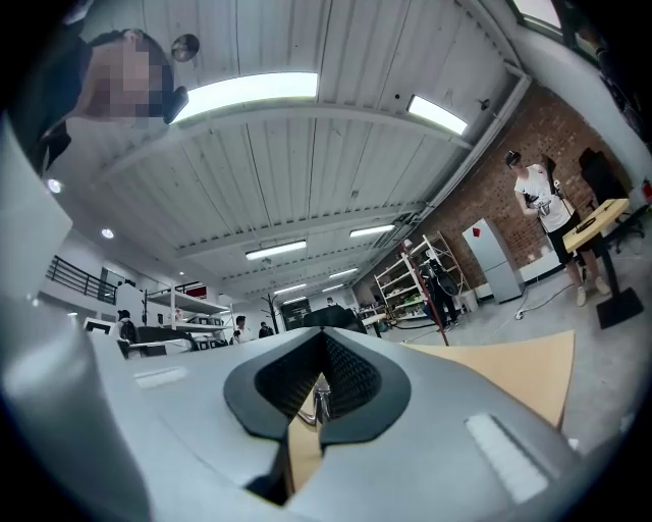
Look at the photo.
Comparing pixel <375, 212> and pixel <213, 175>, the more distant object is pixel <375, 212>.
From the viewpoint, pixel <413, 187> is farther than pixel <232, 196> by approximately 0.7 meters.
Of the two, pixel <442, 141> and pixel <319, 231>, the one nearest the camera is pixel <442, 141>.
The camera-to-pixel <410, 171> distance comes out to 1.7 meters.
